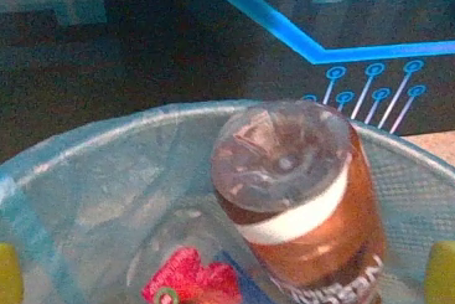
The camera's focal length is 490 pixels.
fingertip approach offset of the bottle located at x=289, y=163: 0.081 meters
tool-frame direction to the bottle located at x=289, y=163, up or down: down
